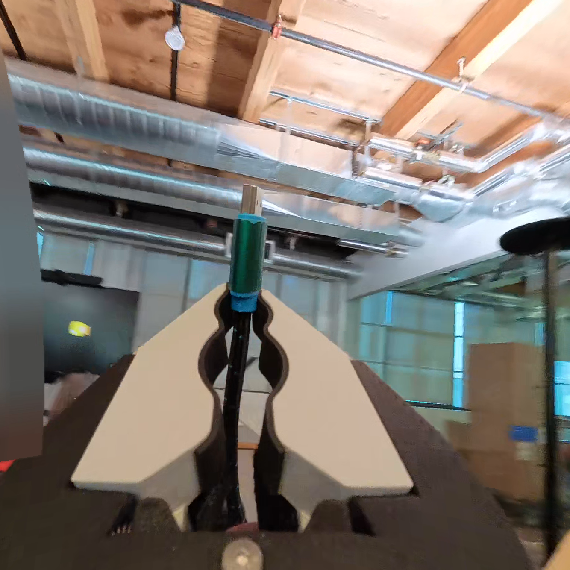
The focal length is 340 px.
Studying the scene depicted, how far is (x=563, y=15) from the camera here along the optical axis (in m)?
2.54

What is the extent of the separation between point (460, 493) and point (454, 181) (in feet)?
13.41

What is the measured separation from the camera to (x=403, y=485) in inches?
2.48

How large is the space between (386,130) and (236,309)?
3537 mm

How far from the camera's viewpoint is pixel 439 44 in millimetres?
2756

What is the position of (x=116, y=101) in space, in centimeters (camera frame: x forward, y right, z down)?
(252.4, -124.4, -128.6)

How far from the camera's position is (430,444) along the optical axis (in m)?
0.07

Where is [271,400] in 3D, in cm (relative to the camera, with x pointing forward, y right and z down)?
(8.0, -0.4, 2.9)

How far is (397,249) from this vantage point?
181.09 inches

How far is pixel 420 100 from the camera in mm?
2935

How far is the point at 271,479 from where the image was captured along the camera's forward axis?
71 millimetres

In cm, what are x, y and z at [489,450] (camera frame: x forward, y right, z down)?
(355.0, 198.7, 170.0)

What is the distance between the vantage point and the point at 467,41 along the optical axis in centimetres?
258.5

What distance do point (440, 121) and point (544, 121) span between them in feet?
2.47

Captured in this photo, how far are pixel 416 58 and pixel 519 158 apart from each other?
1.33 metres

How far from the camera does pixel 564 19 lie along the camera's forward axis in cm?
257.0
